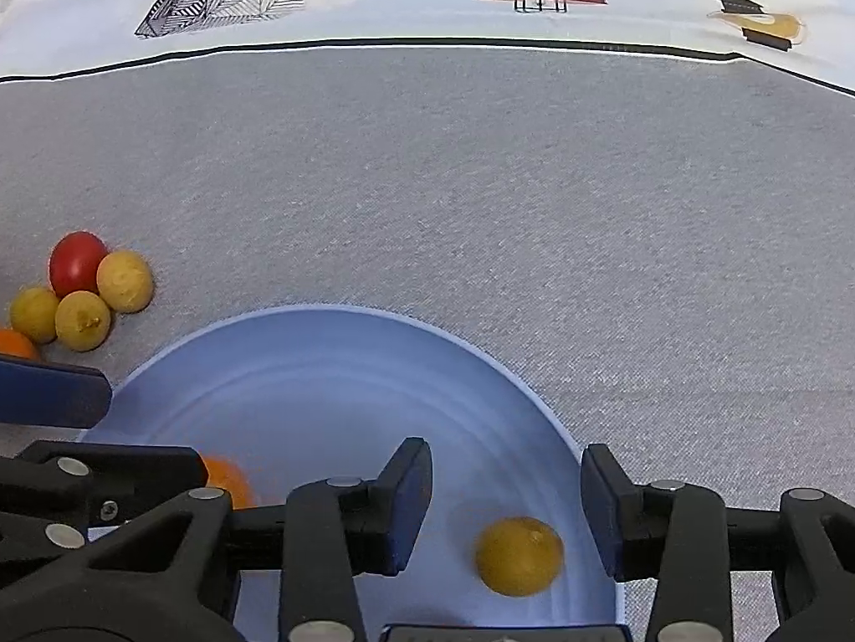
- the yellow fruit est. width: 3cm
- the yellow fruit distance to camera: 18cm
